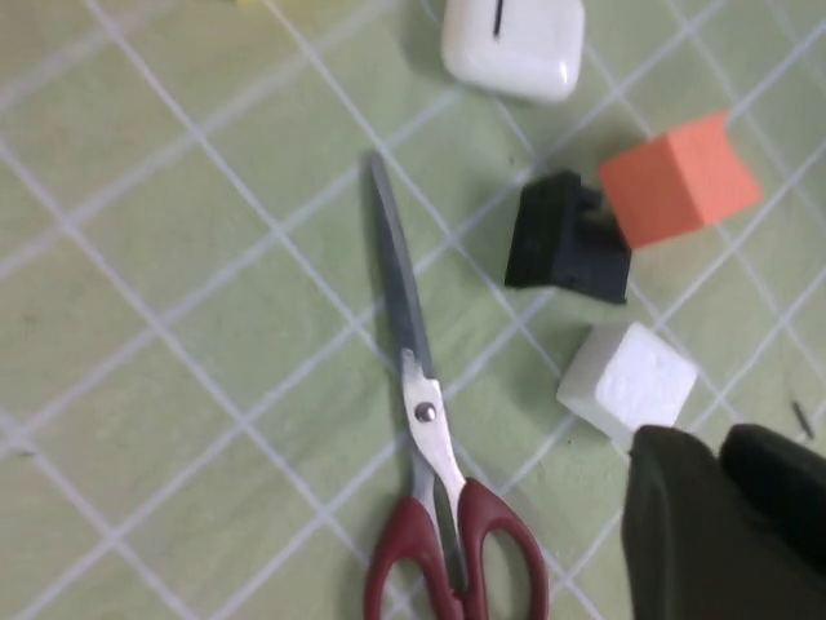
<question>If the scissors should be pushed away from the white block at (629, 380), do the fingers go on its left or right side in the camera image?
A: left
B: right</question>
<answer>B: right</answer>
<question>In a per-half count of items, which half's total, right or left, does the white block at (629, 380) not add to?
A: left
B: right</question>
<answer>A: left</answer>
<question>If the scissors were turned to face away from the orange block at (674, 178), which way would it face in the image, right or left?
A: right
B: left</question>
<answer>B: left</answer>
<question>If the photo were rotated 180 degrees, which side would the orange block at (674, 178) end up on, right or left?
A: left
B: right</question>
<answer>A: left</answer>
